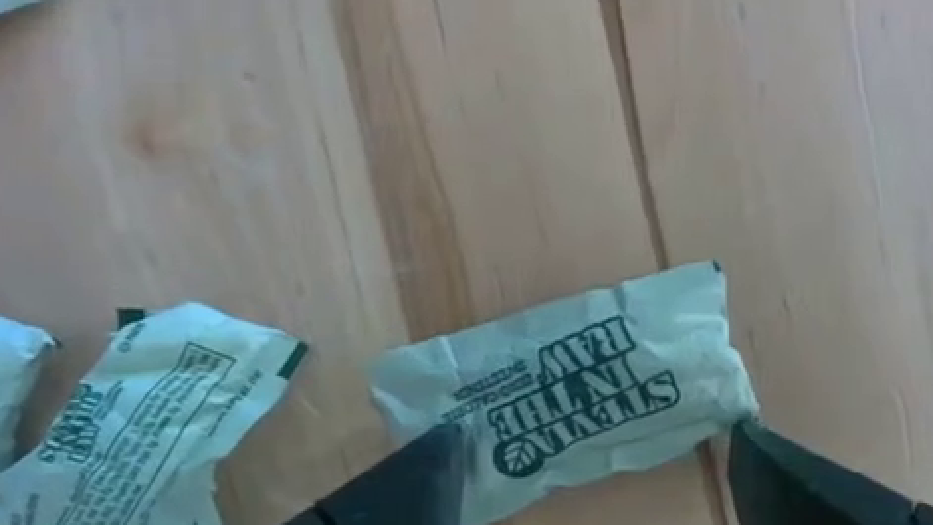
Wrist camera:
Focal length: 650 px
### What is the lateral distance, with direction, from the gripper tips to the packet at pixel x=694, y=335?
right: 12mm

